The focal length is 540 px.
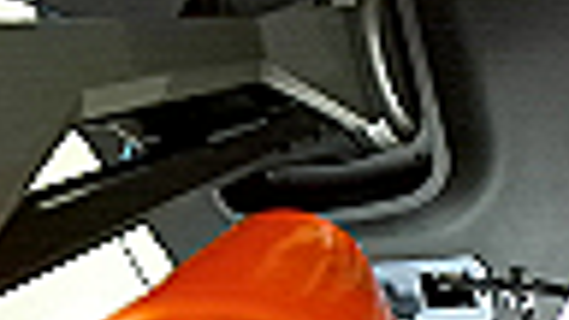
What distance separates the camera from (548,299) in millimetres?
365

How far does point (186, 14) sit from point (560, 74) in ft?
1.078

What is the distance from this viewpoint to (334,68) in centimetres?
30.4

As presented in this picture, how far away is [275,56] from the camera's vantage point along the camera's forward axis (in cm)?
26.7

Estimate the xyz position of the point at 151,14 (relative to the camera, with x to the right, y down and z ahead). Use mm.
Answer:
(-128, -141, 527)

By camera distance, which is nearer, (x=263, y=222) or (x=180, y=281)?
(x=180, y=281)

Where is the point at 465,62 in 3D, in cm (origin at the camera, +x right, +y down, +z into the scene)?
(12.6, -6.8, 36.5)

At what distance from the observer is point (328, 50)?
300 millimetres

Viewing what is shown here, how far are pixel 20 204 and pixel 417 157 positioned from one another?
0.288 metres

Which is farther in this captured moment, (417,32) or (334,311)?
(417,32)

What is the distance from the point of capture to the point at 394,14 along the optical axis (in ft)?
1.152

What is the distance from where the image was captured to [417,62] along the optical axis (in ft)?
1.152

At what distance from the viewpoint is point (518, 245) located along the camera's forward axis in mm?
369

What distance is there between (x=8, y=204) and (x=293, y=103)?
0.598 ft

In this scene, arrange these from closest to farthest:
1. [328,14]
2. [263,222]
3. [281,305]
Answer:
[281,305] → [263,222] → [328,14]

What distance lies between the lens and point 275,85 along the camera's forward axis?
281 mm

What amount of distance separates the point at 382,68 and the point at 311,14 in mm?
59

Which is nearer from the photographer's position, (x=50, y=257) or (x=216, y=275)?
(x=216, y=275)

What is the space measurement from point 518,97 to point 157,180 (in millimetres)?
249

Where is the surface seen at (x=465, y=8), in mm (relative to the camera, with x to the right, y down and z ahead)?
(125, -105, 362)

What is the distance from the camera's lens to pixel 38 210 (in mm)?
199

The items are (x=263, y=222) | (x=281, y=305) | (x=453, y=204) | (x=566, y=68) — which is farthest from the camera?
(x=453, y=204)

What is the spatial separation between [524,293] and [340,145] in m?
0.165
